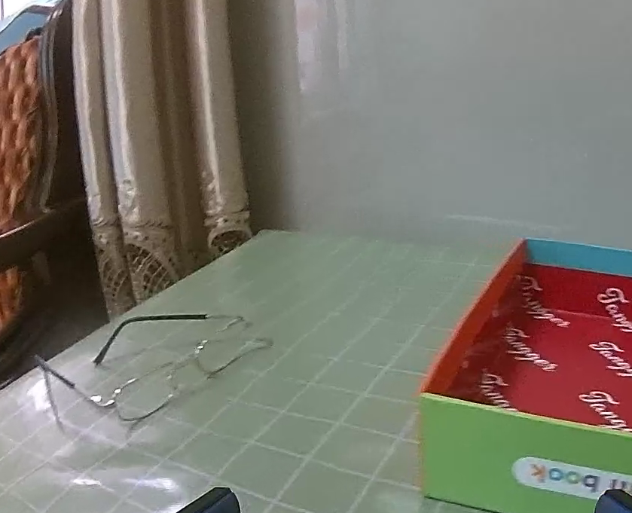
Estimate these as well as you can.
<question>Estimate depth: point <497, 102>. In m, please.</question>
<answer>0.563 m</answer>
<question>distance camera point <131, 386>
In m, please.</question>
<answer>0.366 m</answer>
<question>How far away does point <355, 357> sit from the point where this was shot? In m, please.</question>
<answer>0.374 m</answer>
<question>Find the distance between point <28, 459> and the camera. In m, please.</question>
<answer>0.295 m</answer>
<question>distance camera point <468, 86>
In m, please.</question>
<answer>0.576 m</answer>
